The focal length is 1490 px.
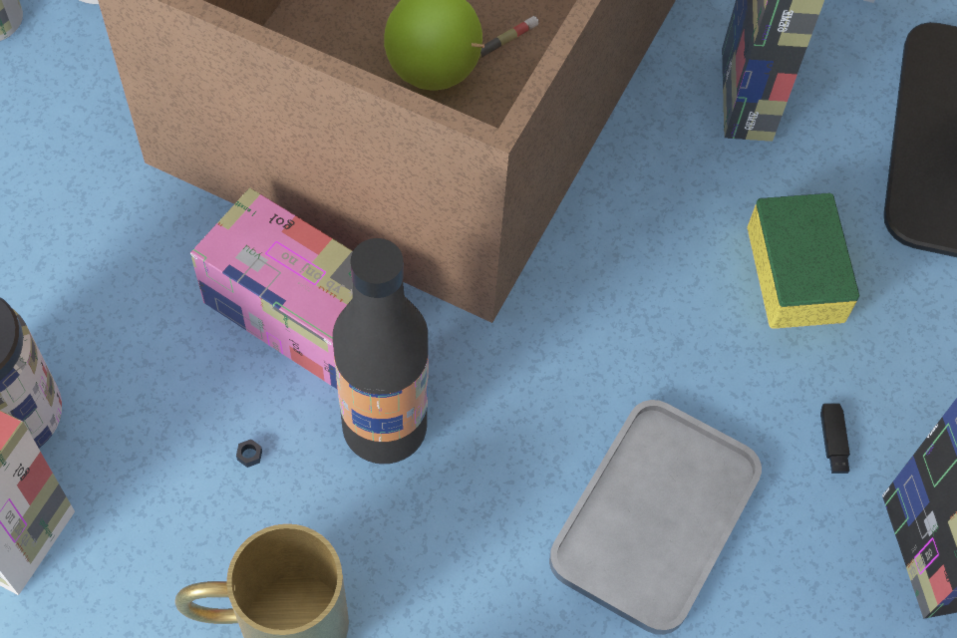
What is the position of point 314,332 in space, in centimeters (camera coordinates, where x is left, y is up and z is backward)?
(11.1, -0.9, -100.2)

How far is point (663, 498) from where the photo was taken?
3.377 feet

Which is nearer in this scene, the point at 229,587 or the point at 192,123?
the point at 229,587

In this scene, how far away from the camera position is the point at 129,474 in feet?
3.369

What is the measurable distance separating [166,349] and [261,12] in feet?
0.982

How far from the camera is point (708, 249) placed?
1.129 m

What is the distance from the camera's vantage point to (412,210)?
3.318 feet

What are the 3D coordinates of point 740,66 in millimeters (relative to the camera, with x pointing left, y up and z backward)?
(-198, 191, -1125)

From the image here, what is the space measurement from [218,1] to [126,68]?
4.43 inches

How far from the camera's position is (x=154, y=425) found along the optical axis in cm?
104.5

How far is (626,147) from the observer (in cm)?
117.0

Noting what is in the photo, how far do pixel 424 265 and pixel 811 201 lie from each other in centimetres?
29.3

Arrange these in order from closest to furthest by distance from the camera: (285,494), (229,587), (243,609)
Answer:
(229,587), (243,609), (285,494)

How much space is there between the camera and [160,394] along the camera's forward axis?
105.6 cm

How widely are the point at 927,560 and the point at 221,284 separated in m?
0.512

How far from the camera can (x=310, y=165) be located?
1027 mm

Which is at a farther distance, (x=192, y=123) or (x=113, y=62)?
(x=113, y=62)
